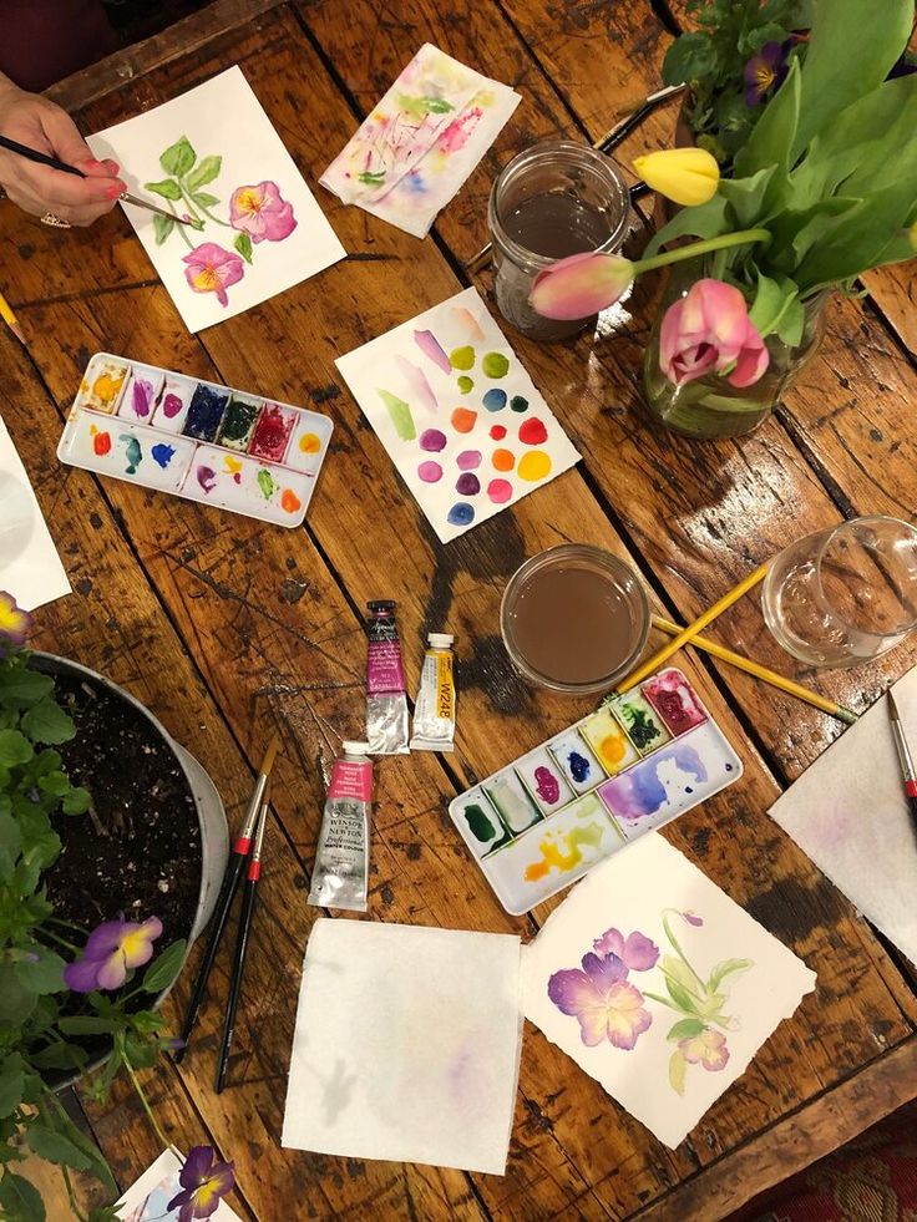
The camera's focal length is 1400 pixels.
Prompt: what is distance of the yellow pencil at <760, 673> to the camera
Use centimeters.
Response: 83.5

Prompt: Which is closest to the camera between the white plastic paint palette at <593, 789> and pixel <891, 192>?
Response: pixel <891, 192>

Prompt: Is the glass jar at <552, 224> less than 100 cm out from the lens? Reply YES or NO.
Response: YES

Prompt: For this image, determine the depth of pixel <525, 356>. Use centimeters.
Response: 86.6

Prompt: Give the depth of pixel <611, 804> relative to the camera. Use centimeters.
Response: 83.4

Prompt: Please tell me the depth of the paintbrush at <227, 893> as seen from the camera. Use centimeters.
Response: 81.0

Prompt: Now find how far the paintbrush at <227, 893> is from the paper with paint dots at <457, 414>. Use centimeters.
Response: 31.9

